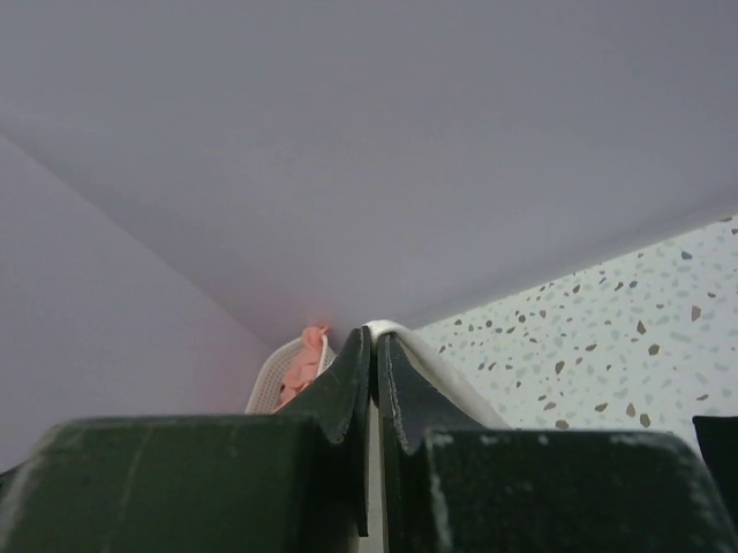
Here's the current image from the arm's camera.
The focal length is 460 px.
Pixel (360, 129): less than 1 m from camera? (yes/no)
Yes
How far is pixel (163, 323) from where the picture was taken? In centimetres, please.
That's 102.2 cm.
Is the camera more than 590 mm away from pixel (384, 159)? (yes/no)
Yes
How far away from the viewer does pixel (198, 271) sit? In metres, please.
Roughly 1.067 m from the viewpoint.
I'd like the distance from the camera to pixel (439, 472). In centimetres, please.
Pixel (439, 472) sits about 3.2 cm away.
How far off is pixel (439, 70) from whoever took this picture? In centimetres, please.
Depth: 66.4 cm.
